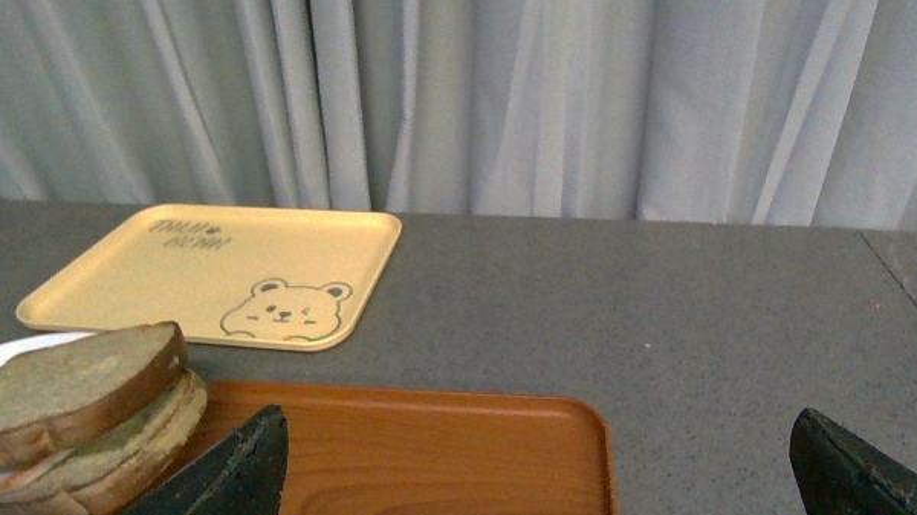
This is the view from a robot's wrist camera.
Prompt: fingers to the slice at (66, 395) how far
Response: Around 32.4 cm.

